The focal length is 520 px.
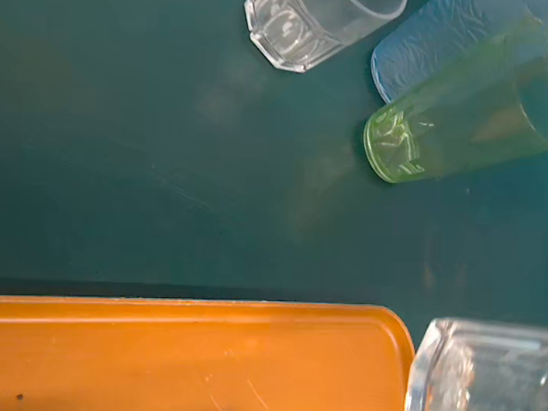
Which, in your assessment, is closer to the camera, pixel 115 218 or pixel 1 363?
pixel 1 363

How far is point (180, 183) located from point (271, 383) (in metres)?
0.124

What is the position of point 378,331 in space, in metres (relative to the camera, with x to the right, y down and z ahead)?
(0.077, 0.088, 0.374)

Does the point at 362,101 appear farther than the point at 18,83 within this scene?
Yes

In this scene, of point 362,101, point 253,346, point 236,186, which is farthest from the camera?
point 362,101

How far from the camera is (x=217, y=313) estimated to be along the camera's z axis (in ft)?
0.995

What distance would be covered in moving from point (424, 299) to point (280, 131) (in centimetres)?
17.6

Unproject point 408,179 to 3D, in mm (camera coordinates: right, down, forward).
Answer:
(110, -17, 416)

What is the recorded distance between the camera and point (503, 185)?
21.31 inches

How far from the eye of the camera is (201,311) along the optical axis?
0.978 ft

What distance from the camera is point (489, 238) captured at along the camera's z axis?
49.9 cm

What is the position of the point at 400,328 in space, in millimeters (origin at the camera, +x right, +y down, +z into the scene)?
(95, 88, 380)

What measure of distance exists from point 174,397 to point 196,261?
71 mm

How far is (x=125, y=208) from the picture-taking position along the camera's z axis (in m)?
0.291

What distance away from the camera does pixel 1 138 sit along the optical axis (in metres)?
0.264

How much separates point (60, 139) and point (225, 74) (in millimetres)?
120

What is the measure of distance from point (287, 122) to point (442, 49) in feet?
0.440

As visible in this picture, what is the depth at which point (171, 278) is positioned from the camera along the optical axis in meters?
0.295

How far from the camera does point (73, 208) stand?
0.899ft

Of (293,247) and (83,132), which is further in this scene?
(293,247)

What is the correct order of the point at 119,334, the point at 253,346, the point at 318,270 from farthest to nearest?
the point at 318,270, the point at 253,346, the point at 119,334

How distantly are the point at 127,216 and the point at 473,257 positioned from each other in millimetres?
328

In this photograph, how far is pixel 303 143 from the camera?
38.3 centimetres
